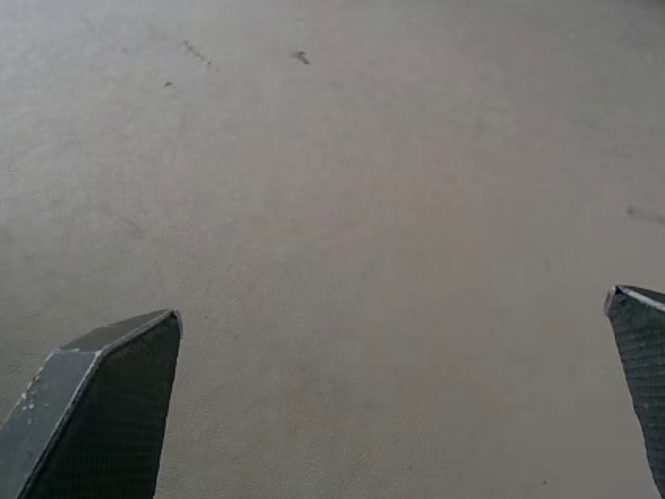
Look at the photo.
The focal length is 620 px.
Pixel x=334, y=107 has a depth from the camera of 21 cm.
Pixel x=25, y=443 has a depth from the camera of 6 cm.
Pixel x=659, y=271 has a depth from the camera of 18 cm.
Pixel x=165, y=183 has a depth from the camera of 16 cm.
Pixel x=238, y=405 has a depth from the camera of 12 cm.
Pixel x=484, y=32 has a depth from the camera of 28 cm.
